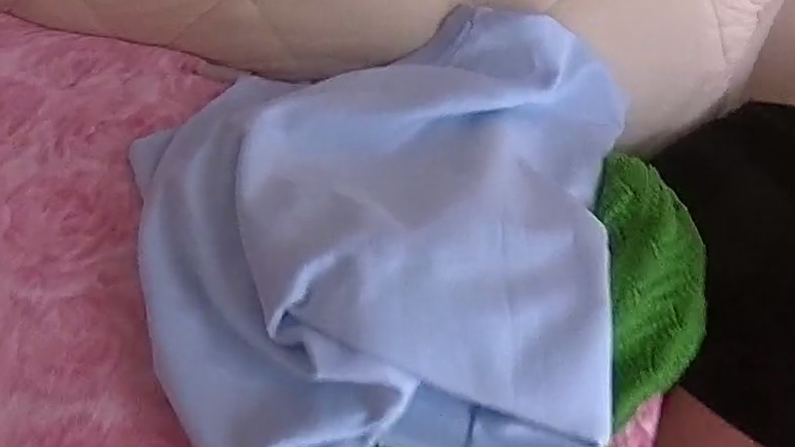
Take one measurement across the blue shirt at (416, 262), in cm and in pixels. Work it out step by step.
Physical size: about 29.2 cm
Edge pixels: (143, 299), (605, 237)
Apparent size = sqrt((605 - 143)^2 + (299 - 237)^2) = 466 px
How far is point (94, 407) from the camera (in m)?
0.478
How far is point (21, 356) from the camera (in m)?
0.494
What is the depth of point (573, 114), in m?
0.516
